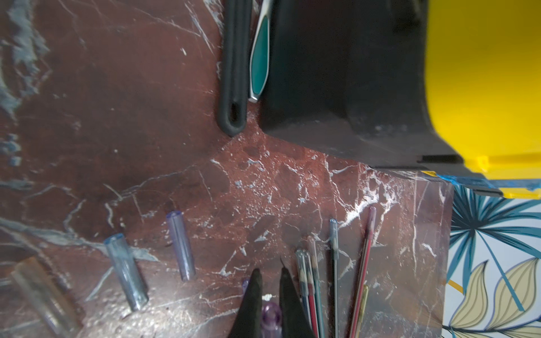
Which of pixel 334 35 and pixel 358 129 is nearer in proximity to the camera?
pixel 358 129

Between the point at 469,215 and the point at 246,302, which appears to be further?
the point at 469,215

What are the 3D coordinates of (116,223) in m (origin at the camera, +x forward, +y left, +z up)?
(0.120, 0.097, -0.033)

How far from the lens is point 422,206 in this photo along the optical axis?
0.442 m

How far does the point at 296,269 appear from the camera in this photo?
0.689 feet

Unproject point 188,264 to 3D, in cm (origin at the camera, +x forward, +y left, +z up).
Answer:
(13.6, 5.9, -6.5)

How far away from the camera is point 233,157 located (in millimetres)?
165

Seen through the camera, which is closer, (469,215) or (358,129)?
(358,129)

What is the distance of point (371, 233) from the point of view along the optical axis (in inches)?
11.43

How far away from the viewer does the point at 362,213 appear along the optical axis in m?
0.289

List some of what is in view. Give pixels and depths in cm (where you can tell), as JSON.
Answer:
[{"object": "black tool handle", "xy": [234, 73], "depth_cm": 14.9}, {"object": "purple protective cover", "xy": [270, 317]}]

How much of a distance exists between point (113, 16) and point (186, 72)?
0.048 meters

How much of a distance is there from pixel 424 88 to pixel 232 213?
14.6 centimetres

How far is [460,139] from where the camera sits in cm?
7.2

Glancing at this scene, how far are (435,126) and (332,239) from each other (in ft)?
0.661

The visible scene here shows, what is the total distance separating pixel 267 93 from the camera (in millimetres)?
168

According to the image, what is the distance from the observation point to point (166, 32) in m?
0.134

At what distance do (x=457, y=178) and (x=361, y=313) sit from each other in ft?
0.729
